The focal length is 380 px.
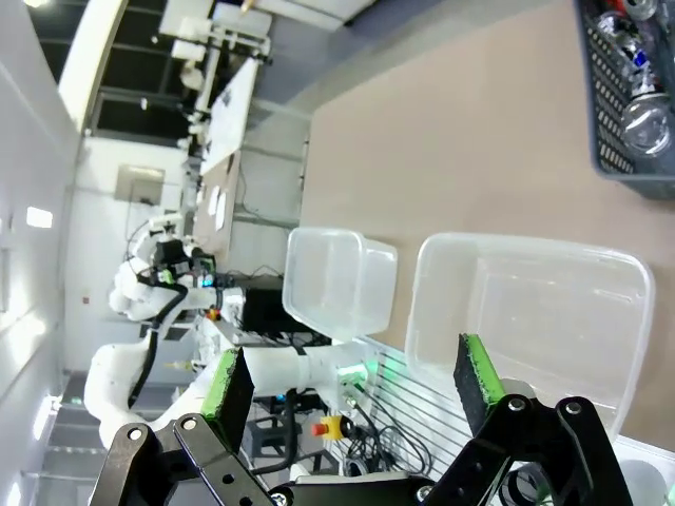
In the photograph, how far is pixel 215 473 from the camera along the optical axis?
78mm

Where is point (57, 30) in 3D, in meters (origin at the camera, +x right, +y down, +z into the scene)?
(-3.844, -3.167, 3.492)

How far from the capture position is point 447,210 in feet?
2.06

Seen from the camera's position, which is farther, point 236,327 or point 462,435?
point 236,327

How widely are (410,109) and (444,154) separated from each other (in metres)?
0.16

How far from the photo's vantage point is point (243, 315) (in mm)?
2011

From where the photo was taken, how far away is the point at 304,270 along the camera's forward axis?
3.503 ft

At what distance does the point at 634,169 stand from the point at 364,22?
280.5cm

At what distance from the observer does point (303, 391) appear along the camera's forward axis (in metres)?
1.00

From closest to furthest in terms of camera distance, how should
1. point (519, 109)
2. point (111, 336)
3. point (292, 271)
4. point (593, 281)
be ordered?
point (593, 281) → point (519, 109) → point (292, 271) → point (111, 336)

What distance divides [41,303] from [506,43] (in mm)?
5252

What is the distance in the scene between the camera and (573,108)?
422mm

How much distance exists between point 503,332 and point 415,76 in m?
0.54

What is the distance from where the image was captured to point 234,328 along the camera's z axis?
6.990ft

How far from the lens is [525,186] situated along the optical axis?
492 millimetres

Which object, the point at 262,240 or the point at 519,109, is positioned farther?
the point at 262,240

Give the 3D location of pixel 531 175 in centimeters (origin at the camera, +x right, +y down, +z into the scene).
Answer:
(27.3, -12.1, 48.5)

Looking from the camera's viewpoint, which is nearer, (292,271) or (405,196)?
(405,196)

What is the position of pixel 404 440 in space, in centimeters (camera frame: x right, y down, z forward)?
(16.3, 43.8, 85.8)

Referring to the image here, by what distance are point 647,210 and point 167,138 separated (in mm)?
5566

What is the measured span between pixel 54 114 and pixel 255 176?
292.7cm

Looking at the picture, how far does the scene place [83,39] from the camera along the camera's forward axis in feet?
12.29

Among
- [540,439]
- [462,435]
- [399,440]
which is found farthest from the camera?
[399,440]
